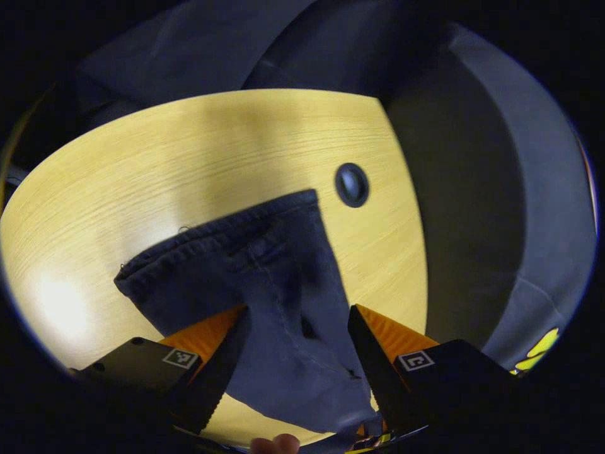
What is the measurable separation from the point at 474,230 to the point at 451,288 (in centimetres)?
16.3

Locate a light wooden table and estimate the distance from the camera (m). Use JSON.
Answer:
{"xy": [155, 164], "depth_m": 0.159}

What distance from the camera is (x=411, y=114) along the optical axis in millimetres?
269

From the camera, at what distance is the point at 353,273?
0.28 m

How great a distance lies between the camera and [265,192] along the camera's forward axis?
0.22 m

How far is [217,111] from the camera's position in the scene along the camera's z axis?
0.617 ft

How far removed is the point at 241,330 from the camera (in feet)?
0.39

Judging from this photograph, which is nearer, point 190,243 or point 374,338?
point 374,338

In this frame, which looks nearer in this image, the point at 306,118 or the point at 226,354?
the point at 226,354

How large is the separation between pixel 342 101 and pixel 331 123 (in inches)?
2.90

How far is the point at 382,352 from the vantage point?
0.08 m

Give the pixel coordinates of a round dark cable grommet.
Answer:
(351,184)

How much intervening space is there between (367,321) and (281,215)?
6.21 inches

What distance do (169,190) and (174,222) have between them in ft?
0.12

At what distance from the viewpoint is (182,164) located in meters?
0.17

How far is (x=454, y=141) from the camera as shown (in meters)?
0.23

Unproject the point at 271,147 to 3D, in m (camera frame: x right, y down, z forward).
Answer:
(-0.038, -0.107, 0.222)

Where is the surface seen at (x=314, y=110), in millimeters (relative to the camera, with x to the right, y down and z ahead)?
(17, -195, 251)

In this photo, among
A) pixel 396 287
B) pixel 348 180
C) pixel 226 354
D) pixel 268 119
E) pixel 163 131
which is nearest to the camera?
pixel 226 354
